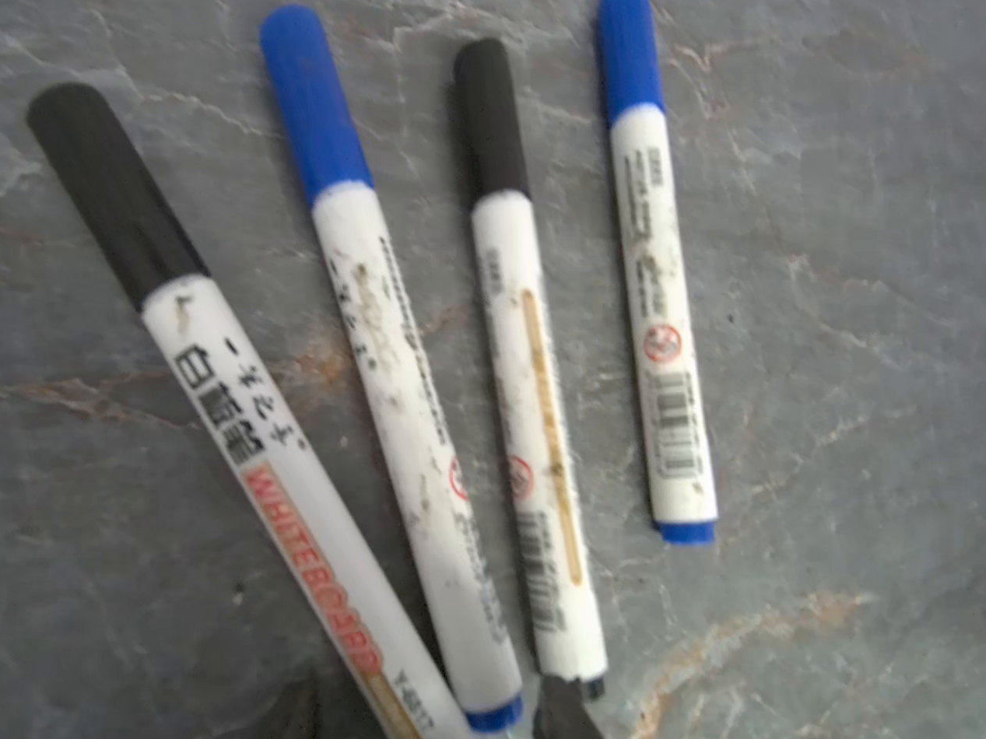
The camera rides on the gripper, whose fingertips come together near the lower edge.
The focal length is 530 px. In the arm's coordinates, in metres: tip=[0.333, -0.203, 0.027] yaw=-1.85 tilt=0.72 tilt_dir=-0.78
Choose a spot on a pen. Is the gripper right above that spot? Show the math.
Pen: at (190, 320)
Where the gripper would land: (407, 715)
Gap right in the picture ≈ -0.040 m
Gap up in the picture ≈ 0.064 m
Picture right, in the arm's axes = (cos(yaw), sin(yaw)) = (cos(-1.85), sin(-1.85)) = (-0.276, -0.961)
Picture up, in the arm's axes = (-sin(yaw), cos(yaw)) = (0.961, -0.276)
Move = gap right * picture right + gap up * picture up = -0.040 * (-0.276, -0.961) + 0.064 * (0.961, -0.276) = (0.073, 0.021) m
Goal = tip + move = (0.333, -0.203) + (0.073, 0.021) = (0.406, -0.182) m
Length of the move = sqrt(0.073^2 + 0.021^2) = 0.076 m
Lined up (within 0.02 m)? 0.076 >= 0.02, so no
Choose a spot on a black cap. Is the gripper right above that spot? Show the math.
Black cap: at (102, 171)
Where the gripper would land: (407, 715)
Gap right in the picture ≈ -0.055 m
Gap up in the picture ≈ 0.086 m
Picture right, in the arm's axes = (cos(yaw), sin(yaw)) = (cos(-1.85), sin(-1.85)) = (-0.276, -0.961)
Picture up, in the arm's axes = (-sin(yaw), cos(yaw)) = (0.961, -0.276)
Move = gap right * picture right + gap up * picture up = -0.055 * (-0.276, -0.961) + 0.086 * (0.961, -0.276) = (0.098, 0.029) m
Goal = tip + move = (0.333, -0.203) + (0.098, 0.029) = (0.431, -0.174) m
Length of the move = sqrt(0.098^2 + 0.029^2) = 0.102 m
Lined up (within 0.02 m)? 0.102 >= 0.02, so no
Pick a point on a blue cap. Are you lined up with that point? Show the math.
Blue cap: at (293, 41)
Where the gripper would land: (407, 715)
Gap right in the picture ≈ -0.025 m
Gap up in the picture ≈ 0.119 m
Picture right, in the arm's axes = (cos(yaw), sin(yaw)) = (cos(-1.85), sin(-1.85)) = (-0.276, -0.961)
Picture up, in the arm's axes = (-sin(yaw), cos(yaw)) = (0.961, -0.276)
Move = gap right * picture right + gap up * picture up = -0.025 * (-0.276, -0.961) + 0.119 * (0.961, -0.276) = (0.121, -0.009) m
Goal = tip + move = (0.333, -0.203) + (0.121, -0.009) = (0.454, -0.212) m
Length of the move = sqrt(0.121^2 + (-0.009)^2) = 0.121 m
Lined up (within 0.02 m)? 0.121 >= 0.02, so no
